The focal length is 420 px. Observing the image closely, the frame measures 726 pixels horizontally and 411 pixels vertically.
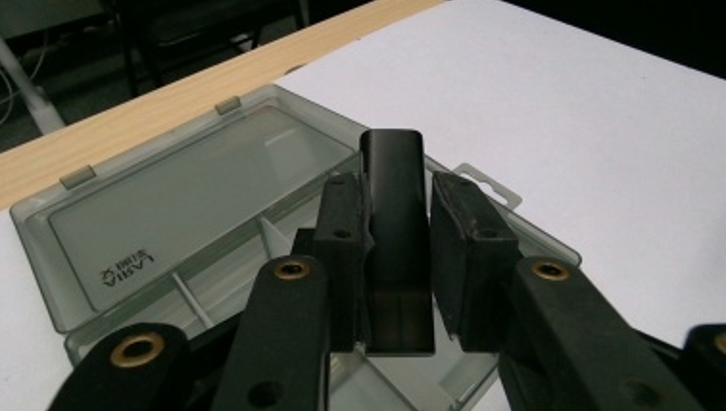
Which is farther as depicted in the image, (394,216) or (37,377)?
(37,377)

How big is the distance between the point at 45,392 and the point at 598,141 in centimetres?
37.6

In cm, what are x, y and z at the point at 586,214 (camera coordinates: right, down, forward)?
(14.5, 0.6, 26.8)

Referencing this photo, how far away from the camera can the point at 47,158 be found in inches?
13.04

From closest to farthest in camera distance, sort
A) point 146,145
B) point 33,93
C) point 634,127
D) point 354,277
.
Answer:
point 354,277 → point 146,145 → point 634,127 → point 33,93

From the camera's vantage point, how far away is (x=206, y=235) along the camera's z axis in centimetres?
24.9

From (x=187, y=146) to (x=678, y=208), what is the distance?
0.341 metres

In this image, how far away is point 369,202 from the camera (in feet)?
0.315

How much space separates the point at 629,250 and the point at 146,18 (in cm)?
103.2

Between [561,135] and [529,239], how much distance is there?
0.150 m

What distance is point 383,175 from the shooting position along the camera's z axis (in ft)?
0.326

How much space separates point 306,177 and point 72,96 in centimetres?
154.7

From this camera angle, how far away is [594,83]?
369 millimetres

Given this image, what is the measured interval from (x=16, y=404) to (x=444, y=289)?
0.217 meters

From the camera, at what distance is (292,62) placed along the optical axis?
1.400 ft

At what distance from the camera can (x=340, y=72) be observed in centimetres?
37.5

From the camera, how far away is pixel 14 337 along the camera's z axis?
0.213m

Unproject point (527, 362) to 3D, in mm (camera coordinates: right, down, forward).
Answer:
(28, 27, 71)

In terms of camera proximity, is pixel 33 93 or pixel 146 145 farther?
pixel 33 93

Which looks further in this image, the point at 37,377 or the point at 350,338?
the point at 37,377

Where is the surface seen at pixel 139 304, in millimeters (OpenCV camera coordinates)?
(-101, 45, 188)

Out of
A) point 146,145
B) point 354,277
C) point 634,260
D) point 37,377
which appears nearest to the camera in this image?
point 354,277

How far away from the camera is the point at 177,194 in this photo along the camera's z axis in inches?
10.65
